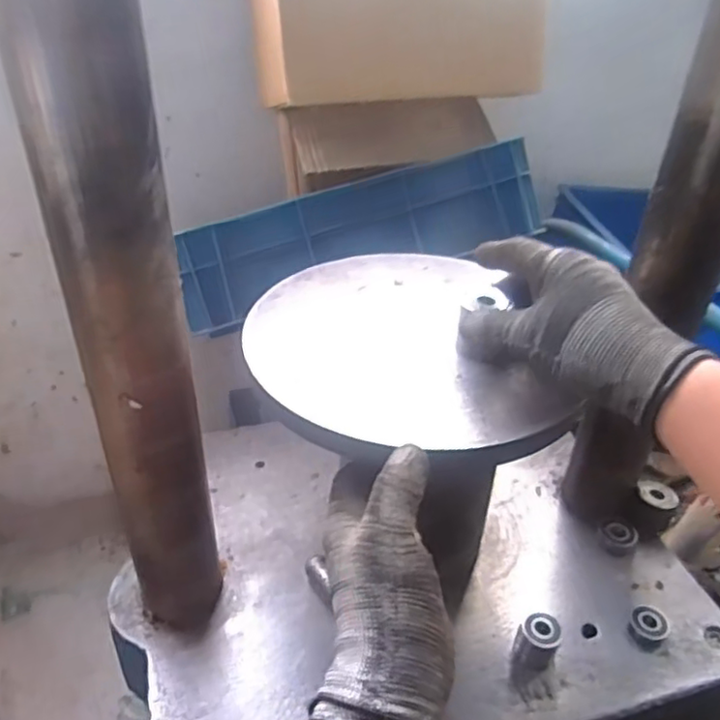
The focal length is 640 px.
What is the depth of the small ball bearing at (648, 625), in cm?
52.1
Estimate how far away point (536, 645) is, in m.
0.477
